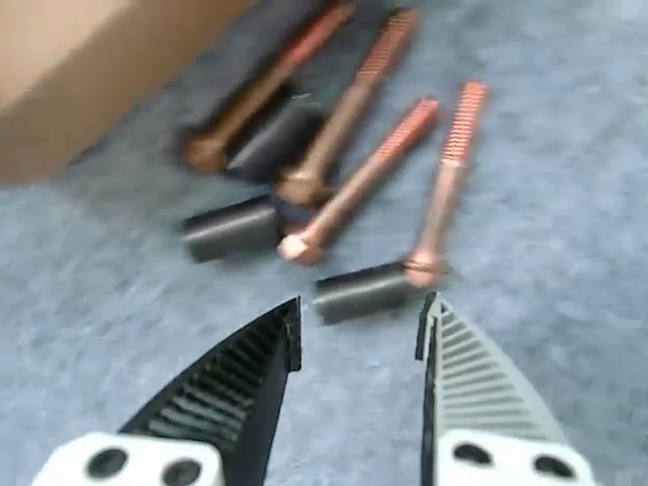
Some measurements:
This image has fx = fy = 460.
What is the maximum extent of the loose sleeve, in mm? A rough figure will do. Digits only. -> 36
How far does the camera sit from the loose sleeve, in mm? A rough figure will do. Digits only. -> 172
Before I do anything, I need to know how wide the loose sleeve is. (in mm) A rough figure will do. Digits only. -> 18
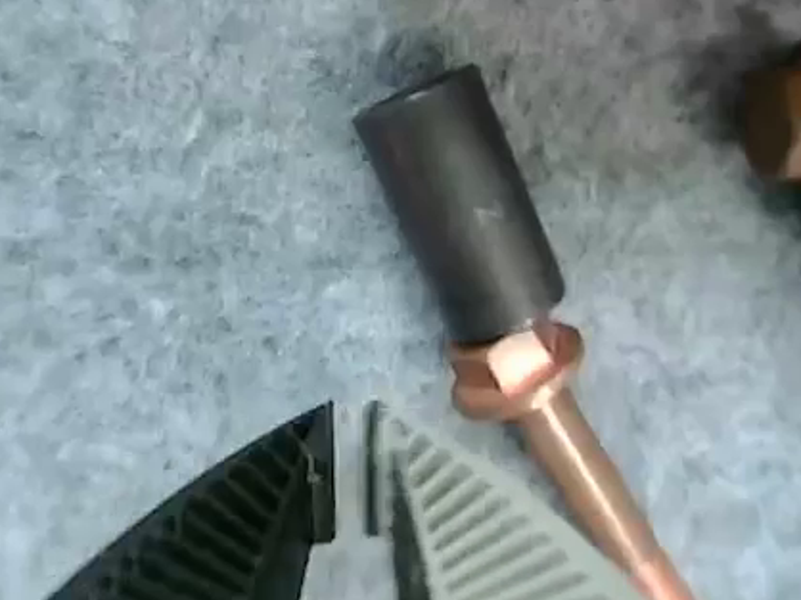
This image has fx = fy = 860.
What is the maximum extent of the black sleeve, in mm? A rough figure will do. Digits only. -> 35
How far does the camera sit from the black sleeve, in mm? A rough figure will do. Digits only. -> 114
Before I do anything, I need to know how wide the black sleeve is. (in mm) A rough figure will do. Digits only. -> 18
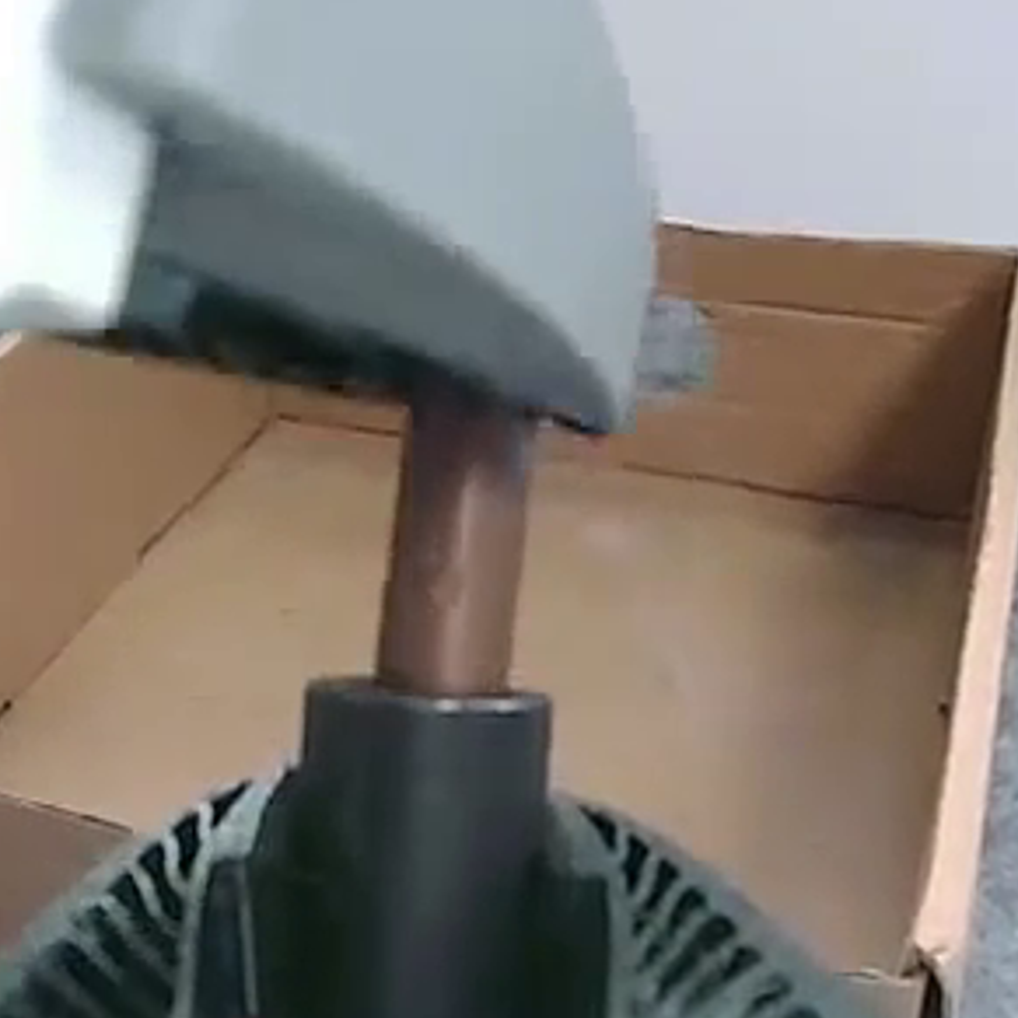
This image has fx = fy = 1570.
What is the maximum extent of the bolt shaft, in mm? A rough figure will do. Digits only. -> 22
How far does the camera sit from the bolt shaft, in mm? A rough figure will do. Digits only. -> 117
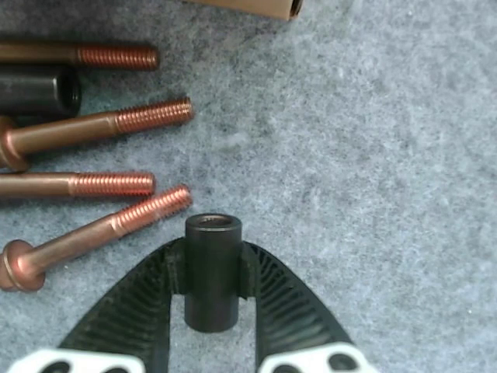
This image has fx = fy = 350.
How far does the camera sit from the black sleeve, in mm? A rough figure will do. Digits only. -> 112
